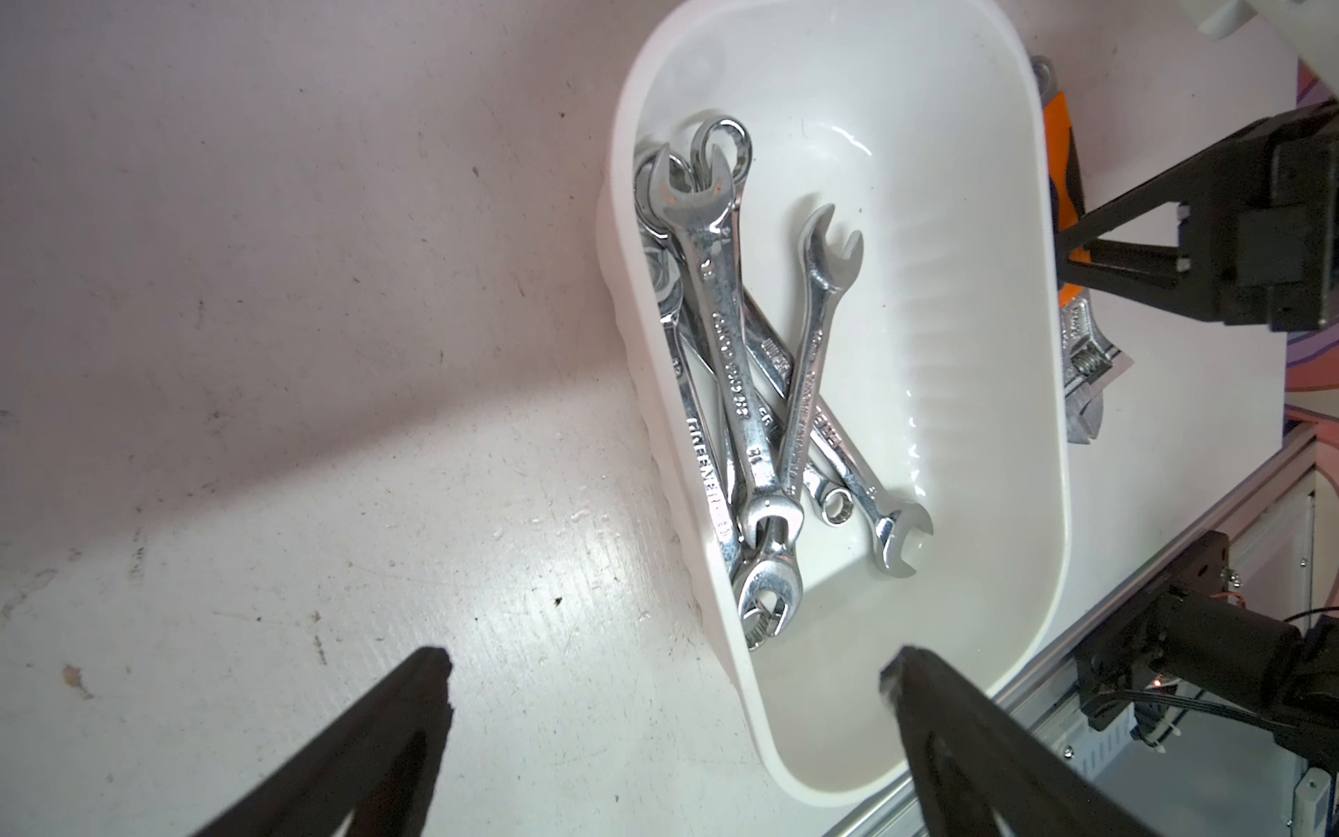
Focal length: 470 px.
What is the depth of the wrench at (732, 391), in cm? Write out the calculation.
True span ≈ 12.8 cm
Edge pixels: (691, 192), (760, 524)
Span in pixels = √((760 − 691)² + (524 − 192)²) = 339 px
Depth = focal length × true span ÷ span in pixels = 470 × 12.8 ÷ 339 = 17.7 cm
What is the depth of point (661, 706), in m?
0.206
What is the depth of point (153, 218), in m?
0.126
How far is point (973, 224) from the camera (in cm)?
19.5
